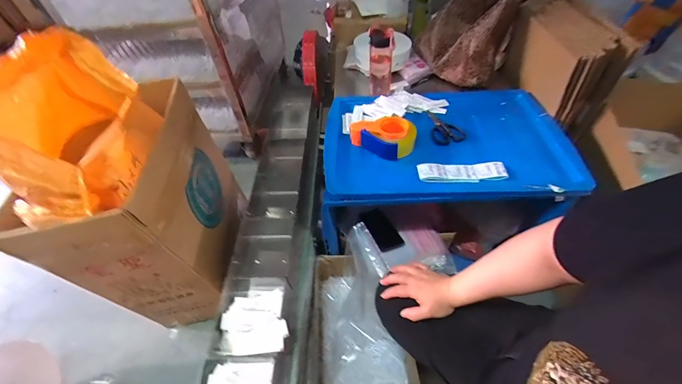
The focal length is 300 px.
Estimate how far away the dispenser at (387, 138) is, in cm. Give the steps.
Edges: (350, 137), (416, 137)
Real size ≈ 18.1 cm
Size in pixels = 416 - 350 = 66 px
Distance from the camera = focal length · real size / size in pixels = 300 · 18.1 / 66 = 82.3 cm
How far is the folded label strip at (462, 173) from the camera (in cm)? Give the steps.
Edges: (417, 173), (507, 171)
Real size ≈ 21.8 cm
Size in pixels = √((507 - 417)² + (173 - 171)²) = 90 px
Distance from the camera = focal length · real size / size in pixels = 300 · 21.8 / 90 = 72.7 cm
